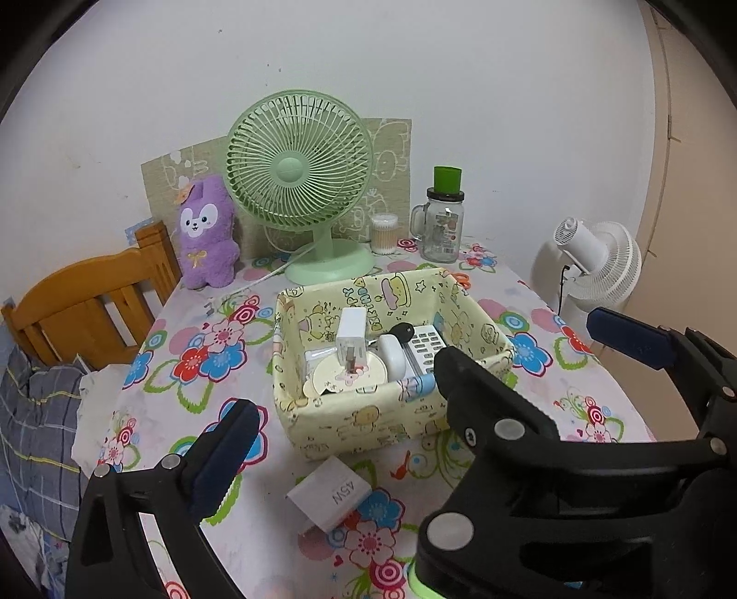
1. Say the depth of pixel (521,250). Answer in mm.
750
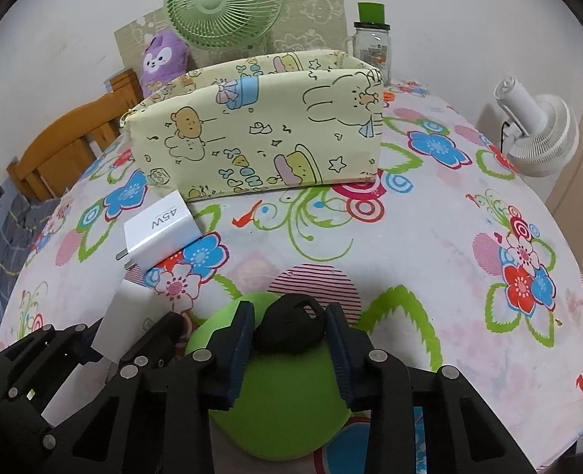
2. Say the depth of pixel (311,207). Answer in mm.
189
